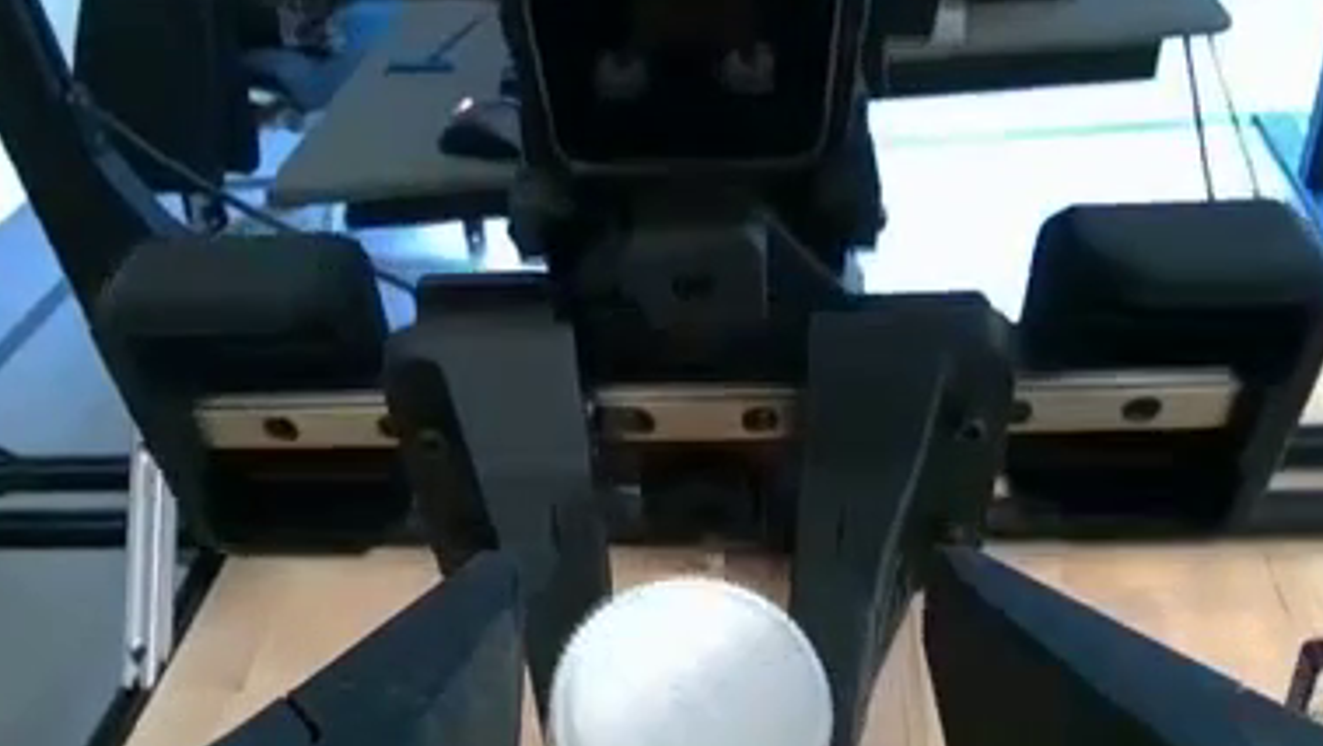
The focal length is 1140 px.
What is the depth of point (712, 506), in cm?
18.6
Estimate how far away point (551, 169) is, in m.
0.173
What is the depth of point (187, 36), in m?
2.156
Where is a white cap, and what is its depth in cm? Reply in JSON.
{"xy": [687, 716], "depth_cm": 10.8}
